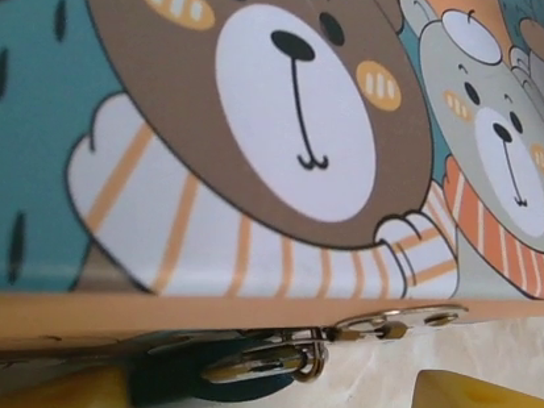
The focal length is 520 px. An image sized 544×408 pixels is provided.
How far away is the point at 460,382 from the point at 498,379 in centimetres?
12.8

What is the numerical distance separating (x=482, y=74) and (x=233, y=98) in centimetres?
6.1

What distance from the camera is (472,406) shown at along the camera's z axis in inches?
2.97

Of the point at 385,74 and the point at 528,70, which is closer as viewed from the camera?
the point at 385,74

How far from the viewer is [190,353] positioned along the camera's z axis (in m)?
0.092

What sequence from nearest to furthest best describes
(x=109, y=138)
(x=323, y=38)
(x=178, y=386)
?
(x=109, y=138) → (x=323, y=38) → (x=178, y=386)

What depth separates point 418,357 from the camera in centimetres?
16.9

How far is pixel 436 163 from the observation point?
0.236 feet

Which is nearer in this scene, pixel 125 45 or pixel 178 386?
pixel 125 45

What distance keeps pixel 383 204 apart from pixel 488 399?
0.040 meters

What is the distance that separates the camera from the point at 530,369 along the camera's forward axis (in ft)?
0.692

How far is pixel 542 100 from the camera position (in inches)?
4.29

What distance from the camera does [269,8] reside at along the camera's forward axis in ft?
0.200

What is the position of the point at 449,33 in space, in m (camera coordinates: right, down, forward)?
(0.031, -0.030, 0.091)

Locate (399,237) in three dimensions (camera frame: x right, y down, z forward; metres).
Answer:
(0.015, 0.004, 0.061)

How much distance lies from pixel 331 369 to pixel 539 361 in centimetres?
12.3

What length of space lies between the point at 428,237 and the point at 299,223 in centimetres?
2.1

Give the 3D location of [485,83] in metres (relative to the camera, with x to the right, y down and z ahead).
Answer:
(0.038, -0.022, 0.093)

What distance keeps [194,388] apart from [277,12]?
66mm

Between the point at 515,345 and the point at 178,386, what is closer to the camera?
the point at 178,386

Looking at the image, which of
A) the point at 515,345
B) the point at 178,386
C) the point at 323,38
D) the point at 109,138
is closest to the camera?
the point at 109,138

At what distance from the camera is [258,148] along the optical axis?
52 mm

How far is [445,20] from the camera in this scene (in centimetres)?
9.2
